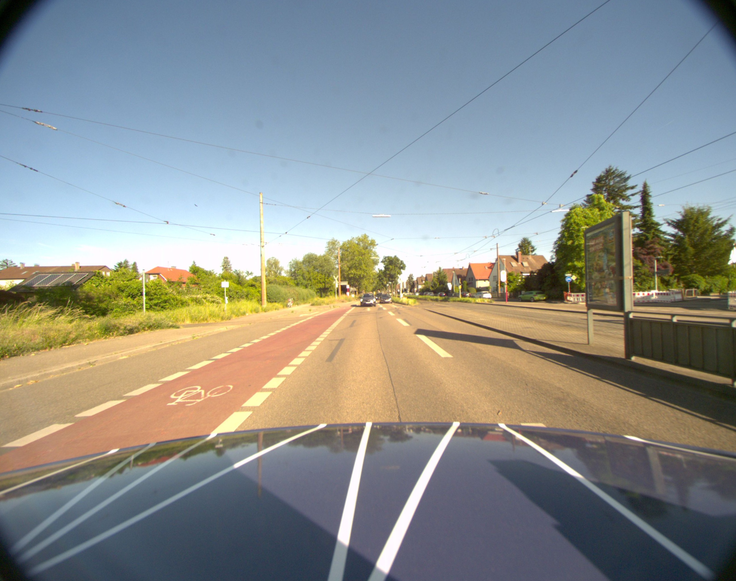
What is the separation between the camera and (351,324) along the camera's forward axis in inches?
526

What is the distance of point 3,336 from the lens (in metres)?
6.54

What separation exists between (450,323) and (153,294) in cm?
1864

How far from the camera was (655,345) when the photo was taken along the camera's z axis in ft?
15.0

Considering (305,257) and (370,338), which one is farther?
(305,257)

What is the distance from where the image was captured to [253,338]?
1007cm

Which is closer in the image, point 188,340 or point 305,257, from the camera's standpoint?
point 188,340

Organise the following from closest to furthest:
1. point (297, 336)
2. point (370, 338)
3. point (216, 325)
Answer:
point (370, 338)
point (297, 336)
point (216, 325)

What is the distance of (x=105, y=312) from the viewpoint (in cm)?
1461

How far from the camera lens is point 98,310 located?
14139 mm

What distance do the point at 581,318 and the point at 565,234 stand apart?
2246 centimetres

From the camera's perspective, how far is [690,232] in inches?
1379

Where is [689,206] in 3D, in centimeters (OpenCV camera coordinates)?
(4503, -1227, 3631)

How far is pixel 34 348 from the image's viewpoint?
6792mm

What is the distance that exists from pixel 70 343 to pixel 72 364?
212cm

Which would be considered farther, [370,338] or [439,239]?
[439,239]

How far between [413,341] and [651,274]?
35.3 meters

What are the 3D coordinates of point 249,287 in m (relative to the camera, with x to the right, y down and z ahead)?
(-14.38, -0.71, 31.04)

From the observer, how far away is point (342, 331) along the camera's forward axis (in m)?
11.2

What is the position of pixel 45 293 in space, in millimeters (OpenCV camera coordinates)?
(-22589, 16, 18040)

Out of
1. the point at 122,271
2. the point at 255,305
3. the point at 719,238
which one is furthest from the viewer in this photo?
the point at 122,271

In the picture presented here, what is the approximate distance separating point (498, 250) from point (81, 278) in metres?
56.5

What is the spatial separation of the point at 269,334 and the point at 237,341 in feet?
5.24
